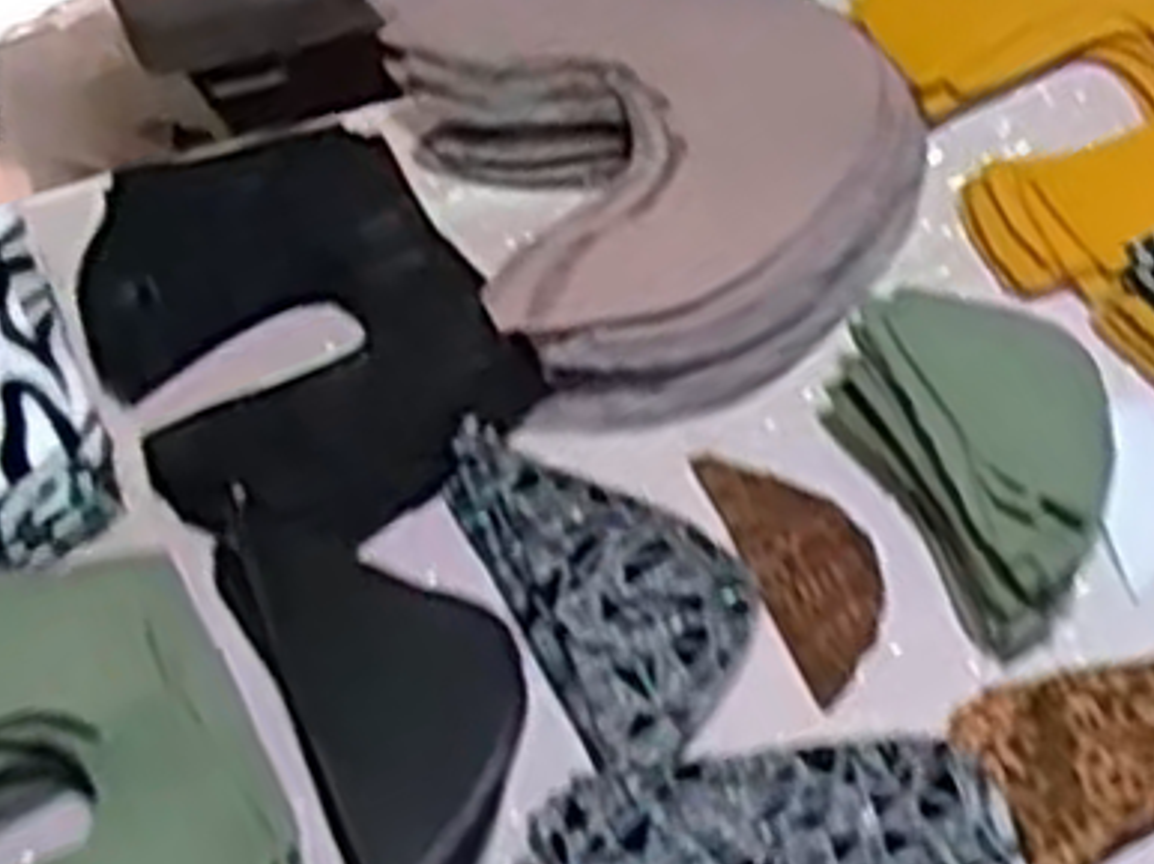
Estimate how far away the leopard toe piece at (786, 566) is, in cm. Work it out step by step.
Endpoints: (699, 457), (831, 710)
Real span: about 10.0 cm
Span in the image = sqrt((831 - 699)^2 + (710 - 457)^2) = 285 px
Focal length: about 1910 px
Depth = focal length * real span / span in the image = 1910 * 10.0 / 285 = 67.0 cm
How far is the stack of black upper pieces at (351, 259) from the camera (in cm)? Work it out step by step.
Endpoints: (133, 170), (369, 541)
Real span: about 15.7 cm
Span in the image = sqrt((369 - 133)^2 + (541 - 170)^2) = 440 px
Depth = focal length * real span / span in the image = 1910 * 15.7 / 440 = 68.2 cm
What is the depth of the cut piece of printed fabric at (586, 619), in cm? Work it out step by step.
Endpoints: (479, 425), (671, 765)
Real span: about 13.0 cm
Span in the image = sqrt((671 - 479)^2 + (765 - 425)^2) = 390 px
Depth = focal length * real span / span in the image = 1910 * 13.0 / 390 = 63.7 cm
